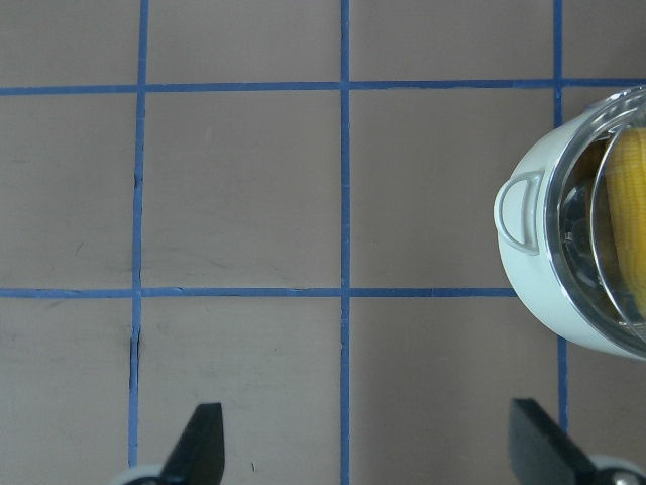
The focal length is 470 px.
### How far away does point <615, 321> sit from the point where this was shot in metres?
0.403

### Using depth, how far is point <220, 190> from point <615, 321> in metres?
0.418

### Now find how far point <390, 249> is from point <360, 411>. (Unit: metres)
0.184

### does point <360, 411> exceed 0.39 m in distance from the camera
yes

